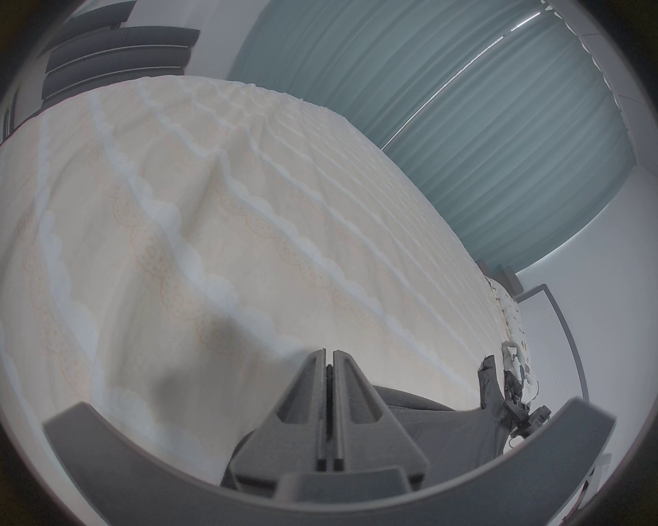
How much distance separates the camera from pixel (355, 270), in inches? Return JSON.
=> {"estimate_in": 7.1}
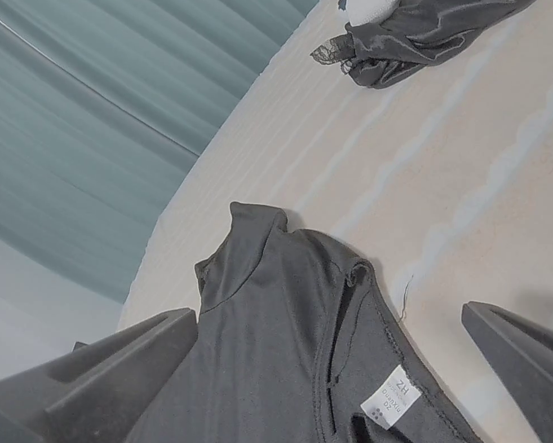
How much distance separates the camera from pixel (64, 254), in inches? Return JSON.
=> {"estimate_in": 82.1}
